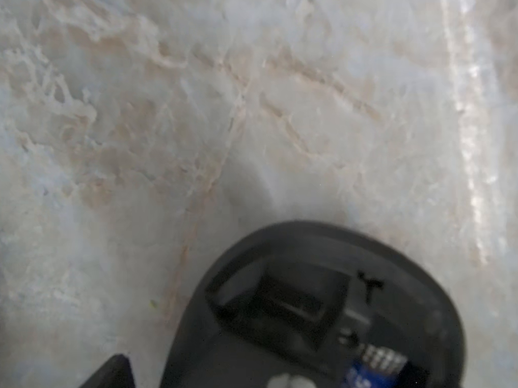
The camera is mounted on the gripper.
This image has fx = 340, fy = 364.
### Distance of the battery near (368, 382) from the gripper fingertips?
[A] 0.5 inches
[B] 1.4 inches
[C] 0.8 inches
[B] 1.4 inches

